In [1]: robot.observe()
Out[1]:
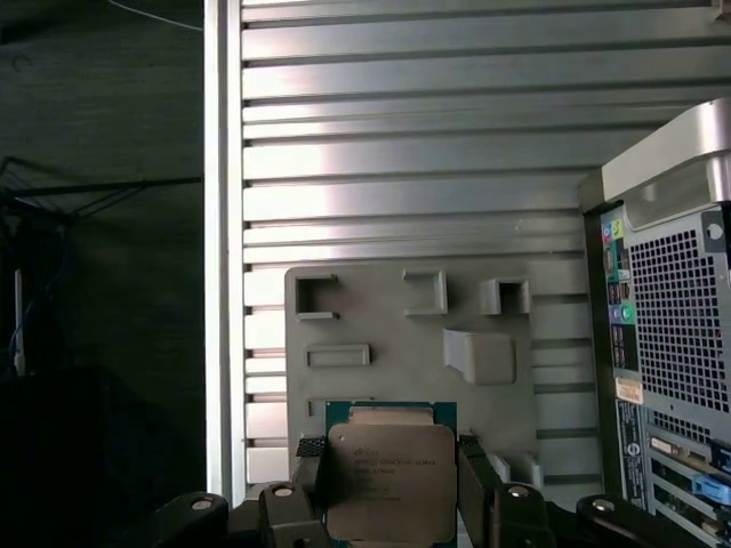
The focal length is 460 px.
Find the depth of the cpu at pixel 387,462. Roughly 14.9 cm.
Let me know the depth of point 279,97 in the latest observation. Roughly 43.6 cm.
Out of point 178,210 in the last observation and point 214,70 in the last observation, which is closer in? Point 214,70 in the last observation.
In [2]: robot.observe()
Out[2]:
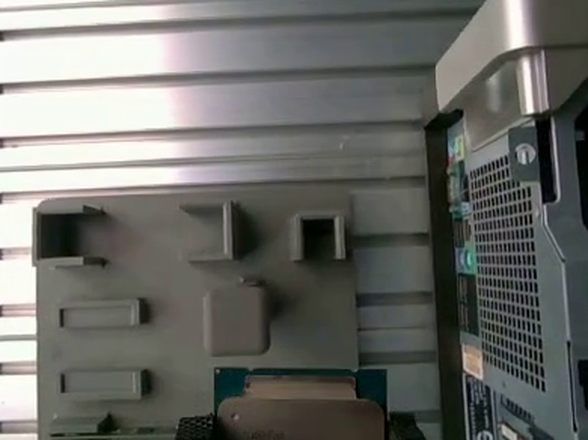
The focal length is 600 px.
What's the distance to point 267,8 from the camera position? Roughly 42.6 cm.
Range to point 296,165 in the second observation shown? Roughly 41.8 cm.
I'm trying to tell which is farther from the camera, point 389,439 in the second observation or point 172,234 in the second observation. Point 172,234 in the second observation.
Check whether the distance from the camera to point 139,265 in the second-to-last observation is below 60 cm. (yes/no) No.
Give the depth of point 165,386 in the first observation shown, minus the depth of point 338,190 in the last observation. 82.1 cm.
